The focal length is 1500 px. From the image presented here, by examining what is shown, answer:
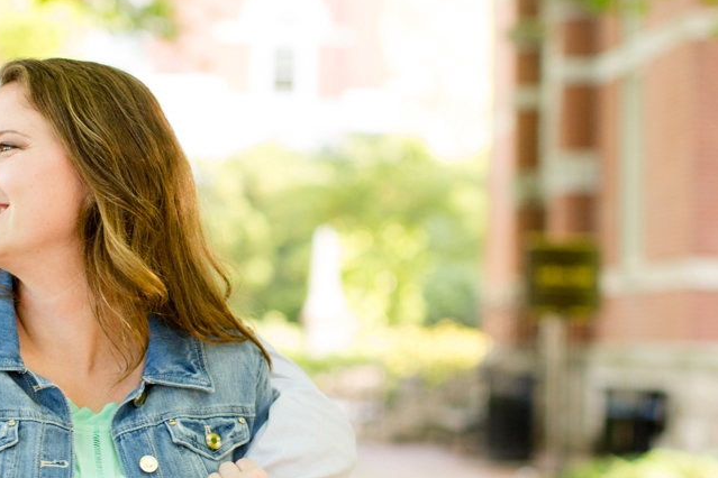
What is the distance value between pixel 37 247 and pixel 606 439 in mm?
14866

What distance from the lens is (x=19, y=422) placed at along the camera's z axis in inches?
81.2

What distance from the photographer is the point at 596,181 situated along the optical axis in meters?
19.8

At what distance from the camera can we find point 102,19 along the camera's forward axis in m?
16.4

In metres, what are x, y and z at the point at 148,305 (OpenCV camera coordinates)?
(-0.31, 0.10, 2.20)

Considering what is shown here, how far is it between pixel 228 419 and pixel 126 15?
47.2 ft

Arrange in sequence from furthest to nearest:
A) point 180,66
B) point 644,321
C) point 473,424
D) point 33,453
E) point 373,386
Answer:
point 180,66
point 373,386
point 473,424
point 644,321
point 33,453

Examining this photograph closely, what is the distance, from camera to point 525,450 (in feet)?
63.6

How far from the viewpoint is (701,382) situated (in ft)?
50.2

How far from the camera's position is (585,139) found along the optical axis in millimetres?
19933

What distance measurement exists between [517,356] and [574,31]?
462 centimetres

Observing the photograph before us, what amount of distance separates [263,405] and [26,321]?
383 millimetres

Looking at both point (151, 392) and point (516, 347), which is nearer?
point (151, 392)

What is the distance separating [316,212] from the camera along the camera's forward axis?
36.9 meters

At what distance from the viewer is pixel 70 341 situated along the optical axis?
2211 mm

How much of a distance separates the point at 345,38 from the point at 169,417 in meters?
46.6

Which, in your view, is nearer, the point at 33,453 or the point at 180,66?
the point at 33,453

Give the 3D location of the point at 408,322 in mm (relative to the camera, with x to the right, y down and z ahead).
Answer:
(1218, 2077, 37125)

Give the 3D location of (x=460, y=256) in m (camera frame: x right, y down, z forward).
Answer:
(2.71, 0.48, 40.44)

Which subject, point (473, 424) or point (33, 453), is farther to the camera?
point (473, 424)

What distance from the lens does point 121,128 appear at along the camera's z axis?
214 cm

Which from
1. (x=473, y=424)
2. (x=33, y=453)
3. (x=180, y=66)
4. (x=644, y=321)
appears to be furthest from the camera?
(x=180, y=66)

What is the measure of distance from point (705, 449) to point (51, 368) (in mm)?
13688
